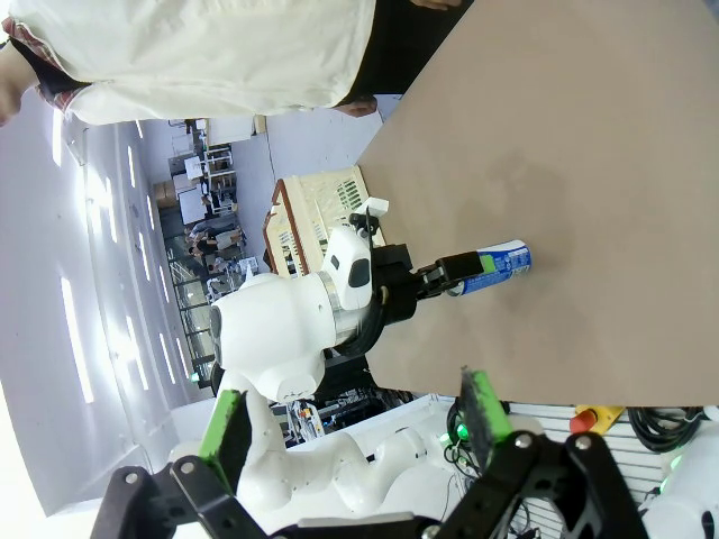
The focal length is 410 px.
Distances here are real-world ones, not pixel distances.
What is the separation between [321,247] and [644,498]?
841 mm

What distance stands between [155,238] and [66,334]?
267.3 cm

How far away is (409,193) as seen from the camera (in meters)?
0.809

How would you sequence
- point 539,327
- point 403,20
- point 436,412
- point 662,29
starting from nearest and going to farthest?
point 662,29 → point 539,327 → point 403,20 → point 436,412

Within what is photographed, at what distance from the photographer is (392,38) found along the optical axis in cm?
65.7

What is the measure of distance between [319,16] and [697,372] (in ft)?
2.387

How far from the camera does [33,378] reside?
198.0 centimetres

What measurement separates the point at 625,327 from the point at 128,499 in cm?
51.9

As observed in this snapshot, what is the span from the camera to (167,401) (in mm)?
4967

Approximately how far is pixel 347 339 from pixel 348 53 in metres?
0.495

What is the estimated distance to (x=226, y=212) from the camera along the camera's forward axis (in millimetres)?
5544

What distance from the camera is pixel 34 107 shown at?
2.481 metres

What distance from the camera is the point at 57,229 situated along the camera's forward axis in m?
2.894

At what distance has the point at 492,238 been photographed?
619mm

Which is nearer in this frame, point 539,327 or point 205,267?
point 539,327

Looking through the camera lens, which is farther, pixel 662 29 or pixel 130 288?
pixel 130 288

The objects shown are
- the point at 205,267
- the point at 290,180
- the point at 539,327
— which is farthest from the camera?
the point at 205,267

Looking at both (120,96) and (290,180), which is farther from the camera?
(290,180)

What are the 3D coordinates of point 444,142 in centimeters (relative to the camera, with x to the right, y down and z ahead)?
(14.3, -23.0, 65.8)

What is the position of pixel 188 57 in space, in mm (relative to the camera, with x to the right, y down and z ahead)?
(-278, -355, 551)

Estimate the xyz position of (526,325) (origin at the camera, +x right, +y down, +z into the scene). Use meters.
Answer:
(0.259, 0.075, 0.597)

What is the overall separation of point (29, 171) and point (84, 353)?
1.639 metres

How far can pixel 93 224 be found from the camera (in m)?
3.836
